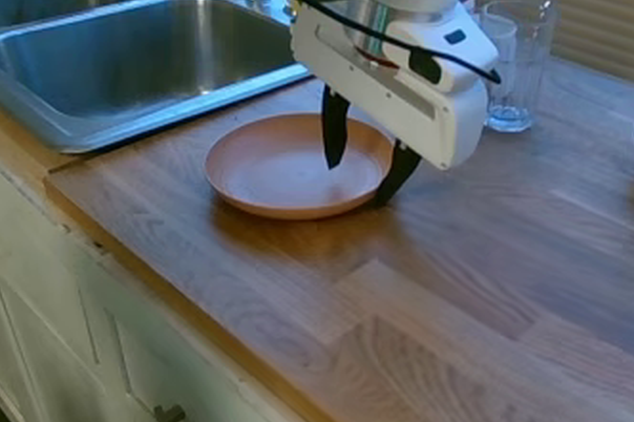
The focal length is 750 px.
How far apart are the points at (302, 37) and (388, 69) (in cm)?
11.0
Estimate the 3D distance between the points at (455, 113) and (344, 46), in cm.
12.9
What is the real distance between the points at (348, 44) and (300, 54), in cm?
6.4
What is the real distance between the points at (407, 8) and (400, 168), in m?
0.161
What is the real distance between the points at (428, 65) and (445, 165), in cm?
9.0
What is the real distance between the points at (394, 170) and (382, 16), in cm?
15.8
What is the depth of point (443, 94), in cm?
57.5
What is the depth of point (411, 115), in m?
0.619
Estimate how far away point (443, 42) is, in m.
0.569
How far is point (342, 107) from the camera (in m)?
0.696
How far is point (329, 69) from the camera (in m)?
0.668
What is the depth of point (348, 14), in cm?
59.3
